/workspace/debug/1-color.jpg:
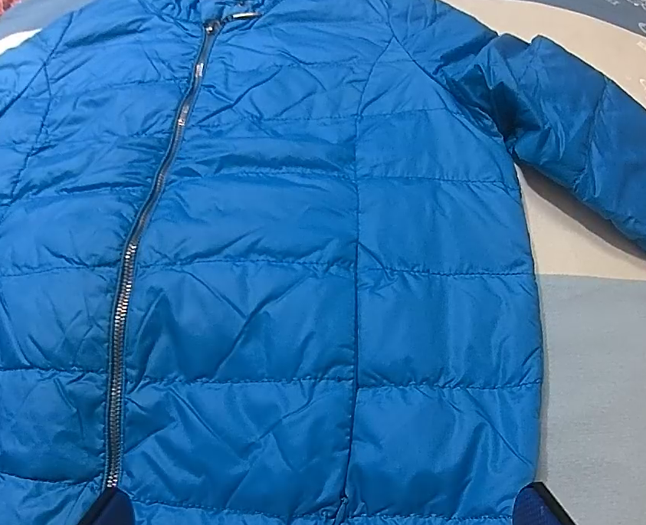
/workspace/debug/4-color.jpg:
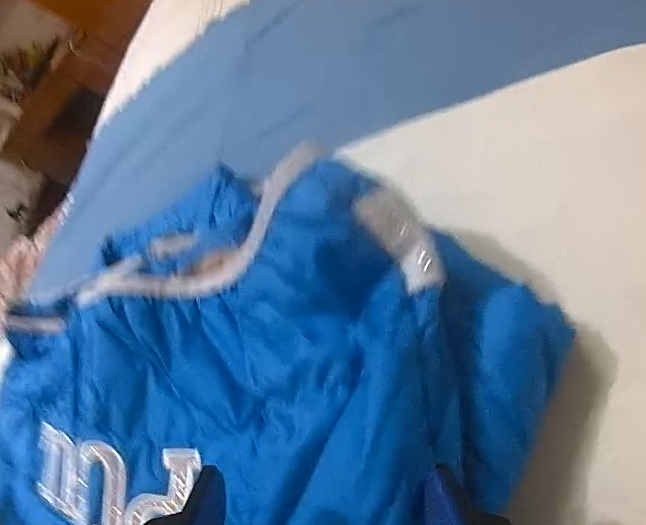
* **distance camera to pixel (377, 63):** 28.9 cm.
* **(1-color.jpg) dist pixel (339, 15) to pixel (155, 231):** 25.5 cm.
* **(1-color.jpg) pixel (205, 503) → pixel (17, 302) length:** 16.9 cm.
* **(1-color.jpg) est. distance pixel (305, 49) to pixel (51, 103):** 21.8 cm.
